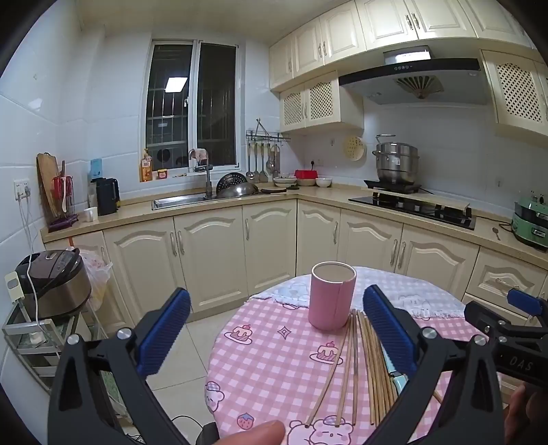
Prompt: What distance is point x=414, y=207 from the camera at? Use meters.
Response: 0.891

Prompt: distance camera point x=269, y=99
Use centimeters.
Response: 176.2

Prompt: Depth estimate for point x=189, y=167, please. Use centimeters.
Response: 158.9

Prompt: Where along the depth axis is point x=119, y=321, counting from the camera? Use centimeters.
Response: 95.8

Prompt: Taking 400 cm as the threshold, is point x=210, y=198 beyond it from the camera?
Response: No.

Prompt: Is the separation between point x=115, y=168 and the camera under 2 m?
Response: Yes.

